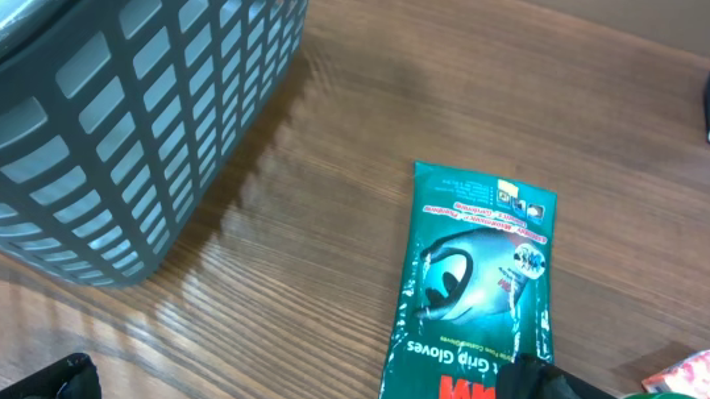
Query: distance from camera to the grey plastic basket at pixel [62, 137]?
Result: 16.7 cm
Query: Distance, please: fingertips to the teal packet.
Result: 29.8 cm
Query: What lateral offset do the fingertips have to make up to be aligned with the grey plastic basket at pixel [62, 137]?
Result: left 9.5 cm
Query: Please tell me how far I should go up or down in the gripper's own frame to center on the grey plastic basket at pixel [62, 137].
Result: up 2.9 cm
